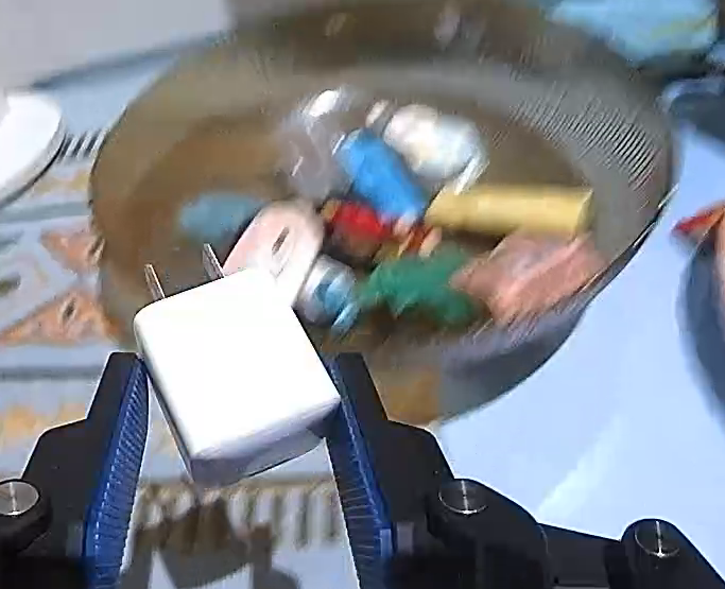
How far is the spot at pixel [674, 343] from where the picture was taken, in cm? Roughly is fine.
Roughly 27 centimetres.
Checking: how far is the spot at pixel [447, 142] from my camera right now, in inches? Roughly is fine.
Roughly 14 inches.
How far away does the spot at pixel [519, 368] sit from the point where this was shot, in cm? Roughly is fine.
Roughly 27 centimetres.
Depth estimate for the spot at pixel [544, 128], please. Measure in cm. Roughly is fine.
Roughly 36 centimetres.
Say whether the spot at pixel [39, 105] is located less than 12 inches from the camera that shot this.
No.
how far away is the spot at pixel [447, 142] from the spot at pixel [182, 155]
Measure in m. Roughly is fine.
Roughly 0.14 metres.
